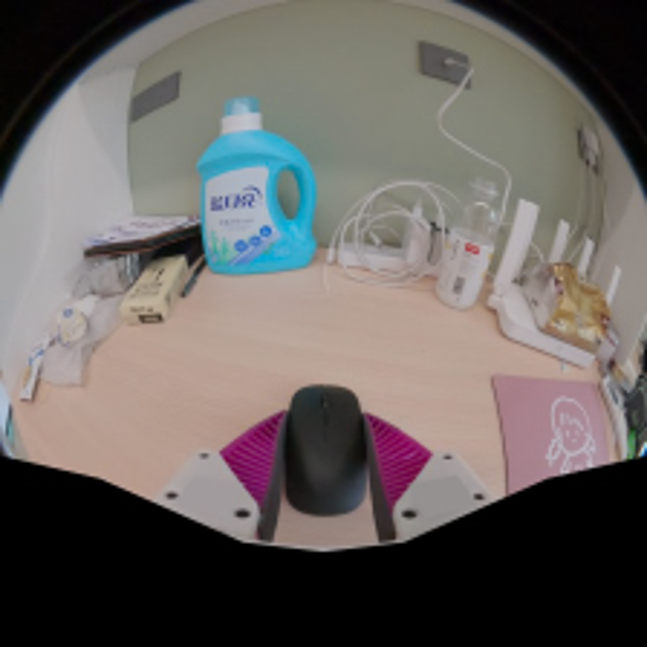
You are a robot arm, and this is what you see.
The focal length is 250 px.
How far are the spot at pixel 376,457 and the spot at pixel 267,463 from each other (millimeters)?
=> 50 millimeters
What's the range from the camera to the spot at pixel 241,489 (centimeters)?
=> 7.4 centimeters
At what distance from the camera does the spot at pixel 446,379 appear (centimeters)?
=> 23.4 centimeters
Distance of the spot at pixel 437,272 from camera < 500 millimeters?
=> yes
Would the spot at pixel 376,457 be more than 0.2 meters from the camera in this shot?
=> no
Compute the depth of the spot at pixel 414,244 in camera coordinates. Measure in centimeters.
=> 34.3 centimeters
